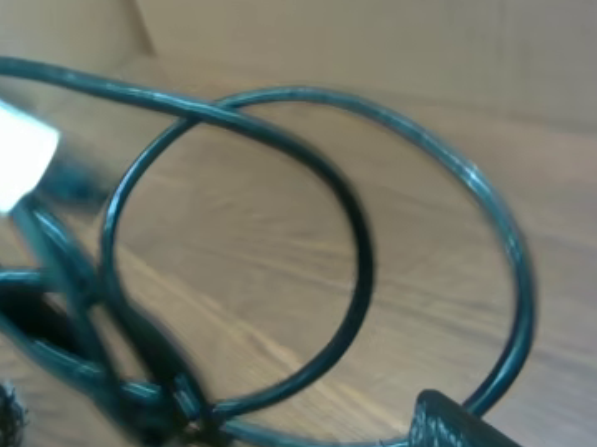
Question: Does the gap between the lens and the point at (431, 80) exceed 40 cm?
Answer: Yes.

